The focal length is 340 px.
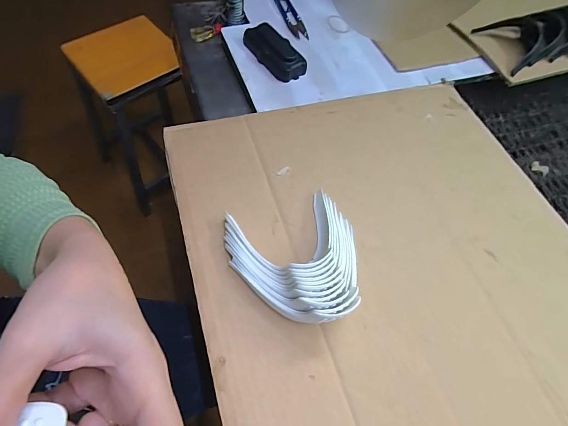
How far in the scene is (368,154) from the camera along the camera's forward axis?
0.393 metres

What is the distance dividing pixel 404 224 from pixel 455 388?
14.8cm

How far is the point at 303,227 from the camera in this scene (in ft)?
1.114

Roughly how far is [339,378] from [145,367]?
17.9cm

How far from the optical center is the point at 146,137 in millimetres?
1218

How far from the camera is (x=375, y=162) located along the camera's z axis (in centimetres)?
38.9

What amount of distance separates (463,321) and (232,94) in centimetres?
39.7

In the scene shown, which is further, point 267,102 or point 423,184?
point 267,102

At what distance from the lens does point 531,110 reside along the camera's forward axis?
2.066 ft

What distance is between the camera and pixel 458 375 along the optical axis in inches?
11.44

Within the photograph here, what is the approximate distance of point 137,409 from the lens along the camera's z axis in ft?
0.462

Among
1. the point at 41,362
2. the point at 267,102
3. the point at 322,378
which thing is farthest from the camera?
the point at 267,102

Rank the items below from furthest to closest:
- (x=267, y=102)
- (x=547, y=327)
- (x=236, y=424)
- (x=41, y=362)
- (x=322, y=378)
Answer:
1. (x=267, y=102)
2. (x=547, y=327)
3. (x=322, y=378)
4. (x=236, y=424)
5. (x=41, y=362)

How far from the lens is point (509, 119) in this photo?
0.613 m

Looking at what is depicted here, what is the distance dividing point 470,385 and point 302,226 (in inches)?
7.36

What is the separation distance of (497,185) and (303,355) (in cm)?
29.2

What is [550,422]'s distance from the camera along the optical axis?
0.286 m

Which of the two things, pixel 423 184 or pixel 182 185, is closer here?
pixel 182 185

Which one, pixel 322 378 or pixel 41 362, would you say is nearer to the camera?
pixel 41 362

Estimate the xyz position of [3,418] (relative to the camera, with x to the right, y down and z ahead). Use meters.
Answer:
(-0.111, 0.082, 0.122)

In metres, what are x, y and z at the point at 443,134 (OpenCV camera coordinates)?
(0.190, -0.095, 0.432)

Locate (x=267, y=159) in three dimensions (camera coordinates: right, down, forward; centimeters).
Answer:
(-2.0, -5.9, 37.3)

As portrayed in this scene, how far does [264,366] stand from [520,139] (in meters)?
0.570
